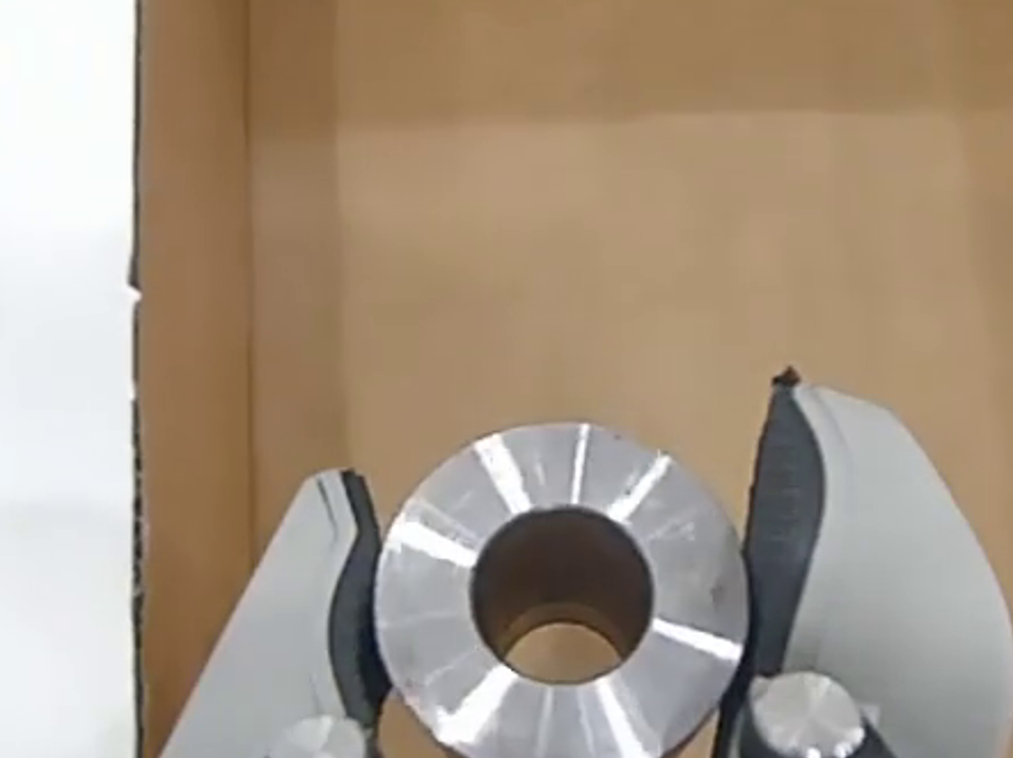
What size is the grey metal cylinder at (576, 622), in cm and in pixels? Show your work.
True span: about 3.7 cm
Edge pixels: (429, 475), (690, 735)
Span in the image = sqrt((690 - 429)^2 + (735 - 475)^2) = 368 px
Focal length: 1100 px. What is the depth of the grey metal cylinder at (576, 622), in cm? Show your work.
Depth = focal length * true span / span in the image = 1100 * 3.7 / 368 = 11.1 cm
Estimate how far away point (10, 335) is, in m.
0.223
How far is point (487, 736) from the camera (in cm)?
10.2
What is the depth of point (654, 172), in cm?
23.6
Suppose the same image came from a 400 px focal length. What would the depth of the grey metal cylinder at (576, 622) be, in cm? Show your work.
Depth = focal length * true span / span in the image = 400 * 3.7 / 368 = 4.0 cm
